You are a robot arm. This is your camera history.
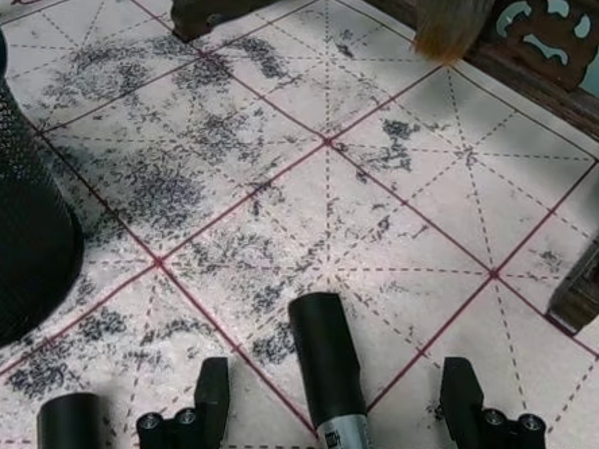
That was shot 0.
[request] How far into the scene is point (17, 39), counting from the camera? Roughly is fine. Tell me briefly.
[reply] Depth: 304 mm.
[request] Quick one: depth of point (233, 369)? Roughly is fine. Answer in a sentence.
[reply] I'd say 197 mm.
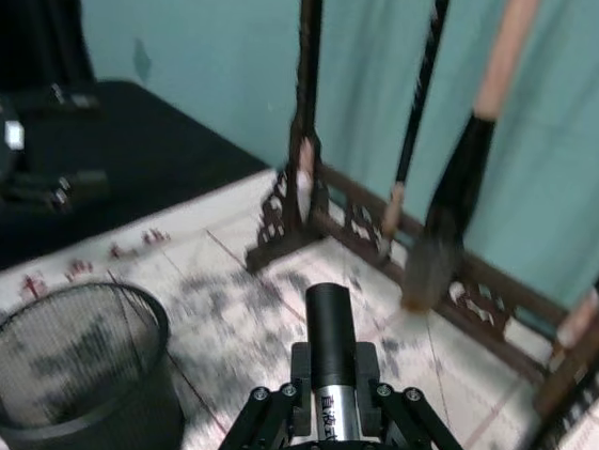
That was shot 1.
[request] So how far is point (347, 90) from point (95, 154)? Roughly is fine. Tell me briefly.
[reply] Close to 292 mm.
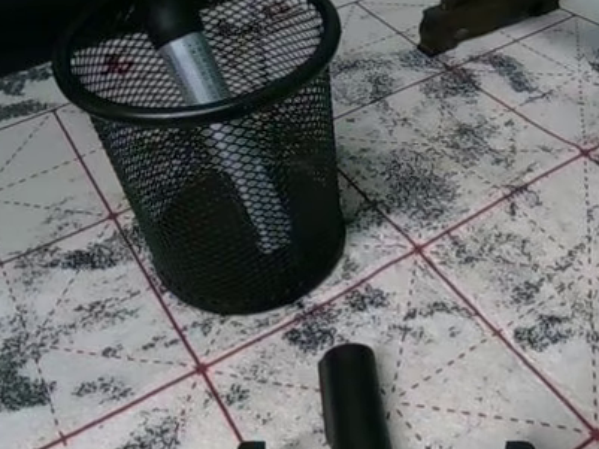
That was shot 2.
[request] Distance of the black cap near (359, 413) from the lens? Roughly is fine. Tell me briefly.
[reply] Estimated at 181 mm.
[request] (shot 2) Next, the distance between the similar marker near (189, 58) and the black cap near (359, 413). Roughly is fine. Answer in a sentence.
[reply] I get 131 mm.
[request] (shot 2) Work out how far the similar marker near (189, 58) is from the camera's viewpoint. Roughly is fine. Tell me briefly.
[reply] Somewhere near 208 mm.
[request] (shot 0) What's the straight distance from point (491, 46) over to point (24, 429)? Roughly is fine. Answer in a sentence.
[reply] I'd say 229 mm.
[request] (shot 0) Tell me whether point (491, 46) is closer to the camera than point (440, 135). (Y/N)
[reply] Y
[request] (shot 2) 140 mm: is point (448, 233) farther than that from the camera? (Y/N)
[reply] Y
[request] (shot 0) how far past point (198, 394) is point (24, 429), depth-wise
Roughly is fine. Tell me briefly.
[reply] Approximately 33 mm.
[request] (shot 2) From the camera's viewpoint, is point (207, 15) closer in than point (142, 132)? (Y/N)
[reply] N
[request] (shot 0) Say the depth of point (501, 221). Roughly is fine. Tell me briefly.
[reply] About 241 mm from the camera.
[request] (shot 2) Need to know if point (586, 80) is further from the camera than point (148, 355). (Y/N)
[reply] Y
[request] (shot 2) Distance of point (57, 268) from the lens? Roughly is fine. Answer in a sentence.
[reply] It's roughly 261 mm from the lens.
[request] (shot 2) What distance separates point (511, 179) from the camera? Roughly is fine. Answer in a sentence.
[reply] Its depth is about 267 mm.
